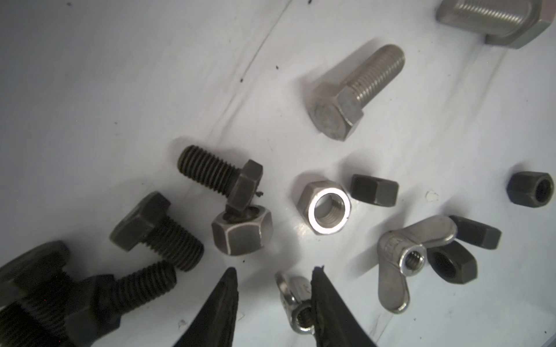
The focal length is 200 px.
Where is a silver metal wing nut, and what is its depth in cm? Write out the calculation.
Pixel: (402, 246)
Edges: (378, 294), (432, 216)
Span in pixels = √((432 - 378)² + (294 - 216)²) = 95 px
Actual span ≈ 5.1 cm
Distance from the camera = focal length × actual span / span in pixels = 200 × 5.1 / 95 = 10.7 cm
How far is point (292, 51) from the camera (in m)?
0.096
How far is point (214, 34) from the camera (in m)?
0.088
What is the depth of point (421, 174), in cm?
12.0
